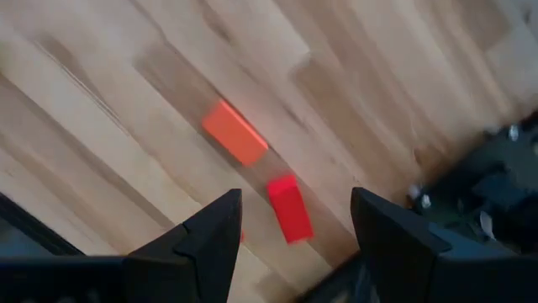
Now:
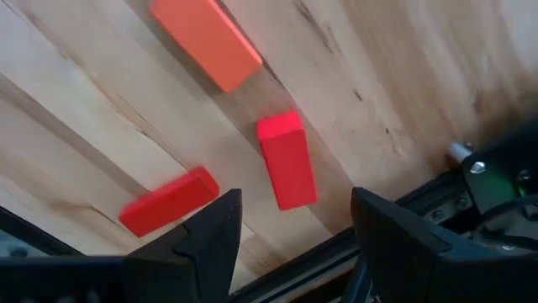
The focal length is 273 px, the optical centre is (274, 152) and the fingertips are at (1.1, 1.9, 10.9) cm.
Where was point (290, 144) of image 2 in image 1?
[290, 197]
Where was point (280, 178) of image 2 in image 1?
[285, 219]
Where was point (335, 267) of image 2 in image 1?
[338, 295]
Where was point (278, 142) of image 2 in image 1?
[282, 196]
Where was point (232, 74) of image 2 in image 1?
[250, 156]
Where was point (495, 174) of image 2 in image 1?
[440, 205]
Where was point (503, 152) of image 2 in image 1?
[443, 186]
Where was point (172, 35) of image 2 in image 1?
[213, 135]
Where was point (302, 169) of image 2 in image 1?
[299, 212]
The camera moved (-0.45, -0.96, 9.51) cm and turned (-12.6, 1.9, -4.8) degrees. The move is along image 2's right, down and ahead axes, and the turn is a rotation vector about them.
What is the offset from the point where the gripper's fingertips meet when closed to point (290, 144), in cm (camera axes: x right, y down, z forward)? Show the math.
In image 1: (290, 197)
Lens distortion: small, but the point shifts too little to triangulate reliably
Depth by eye ≈ 17.2 cm
Right of the camera = (x − centre x) × depth ÷ focal length = (290 − 274) × 17.2 ÷ 273 = 1.0 cm
Down from the camera = (y − centre y) × depth ÷ focal length = (144 − 152) × 17.2 ÷ 273 = -0.5 cm
Offset = (right, down, depth) − fingertips = (1.0, -0.5, 17.2) − (1.1, 1.9, 10.9) = (-0.1, -2.4, 6.3) cm
Between the fingers? no
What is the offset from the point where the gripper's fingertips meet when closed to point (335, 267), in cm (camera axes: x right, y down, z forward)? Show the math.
In image 1: (338, 295)
Lens distortion: small
With the camera's turn undone = (338, 295) rotated by (12.6, -1.9, 4.8) degrees = (315, 229)
Shift in y = 229 − 267 = -38 px
Pixels from centre = 229 − 152 = 77 px
Depth = (focal length × move down − pixels from centre × move ahead) ÷ shift = (273 × (-0.96) − 77 × 9.51) ÷ (-38) = (-262.08 − 732.27) ÷ (-38) = -994.35 ÷ (-38) = 26.2 cm
Right of the camera = (x − centre x) × depth ÷ focal length = (335 − 274) × 26.2 ÷ 273 = 5.9 cm
Down from the camera = (y − centre y) × depth ÷ focal length = (267 − 152) × 26.2 ÷ 273 = 11.0 cm
Offset = (right, down, depth) − fingertips = (5.9, 11.0, 26.2) − (1.1, 1.9, 10.9) = (4.8, 9.1, 15.3) cm
Between the fingers? no
